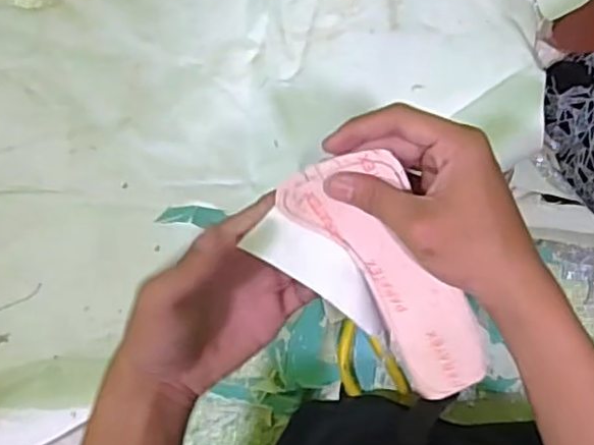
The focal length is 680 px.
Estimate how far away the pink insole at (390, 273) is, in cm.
40.6
